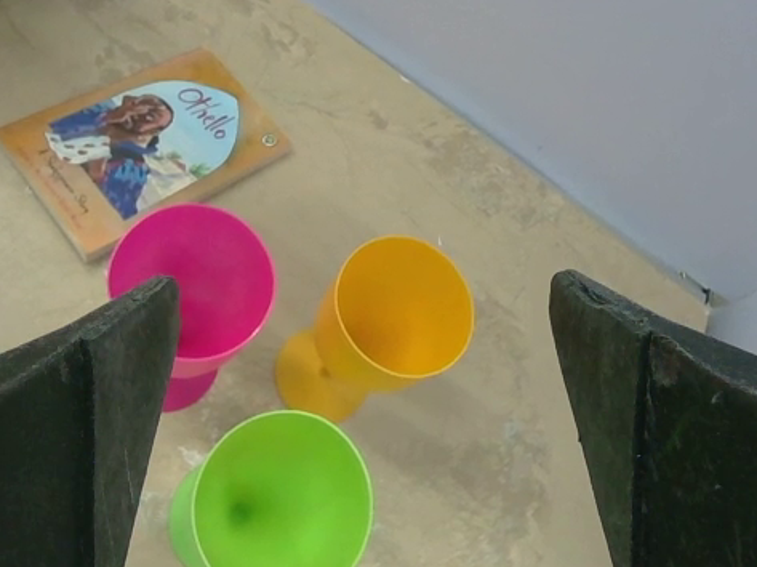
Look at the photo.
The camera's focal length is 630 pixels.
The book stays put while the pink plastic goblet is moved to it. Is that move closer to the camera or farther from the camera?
Farther.

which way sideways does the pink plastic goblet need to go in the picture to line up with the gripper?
Right.

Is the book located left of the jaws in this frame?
Yep.

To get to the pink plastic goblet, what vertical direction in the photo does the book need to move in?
Down.

